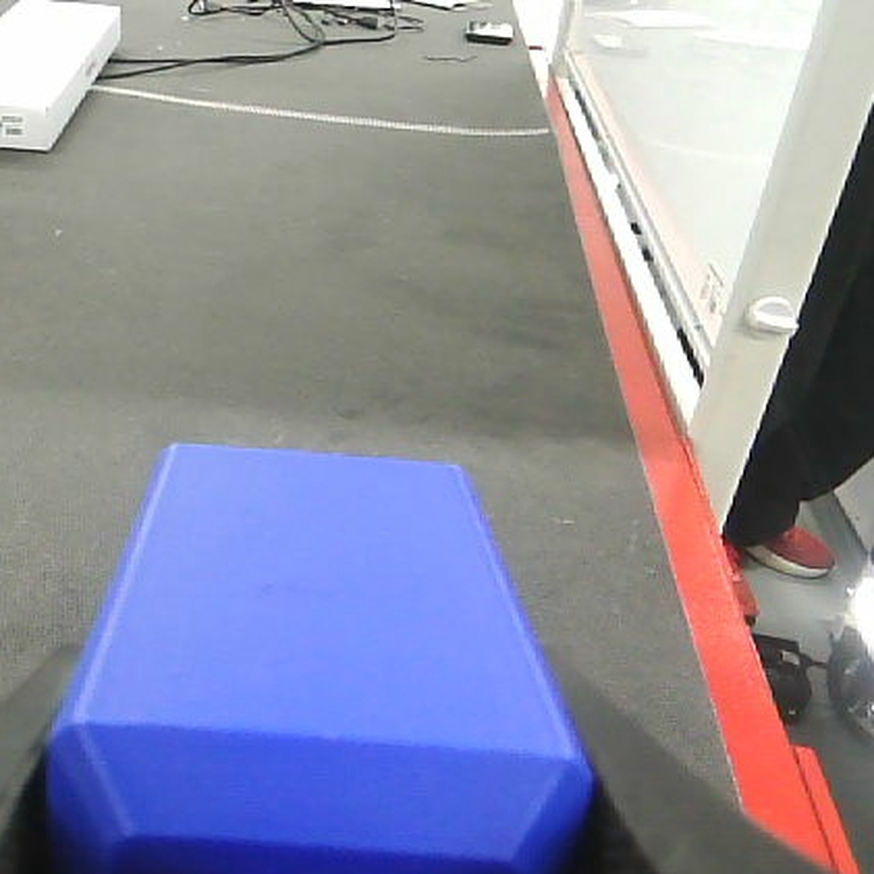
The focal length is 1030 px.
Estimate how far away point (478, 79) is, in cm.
149.9
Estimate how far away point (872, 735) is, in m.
1.347
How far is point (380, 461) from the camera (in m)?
0.152
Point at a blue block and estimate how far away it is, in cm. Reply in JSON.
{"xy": [314, 748], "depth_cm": 8.6}
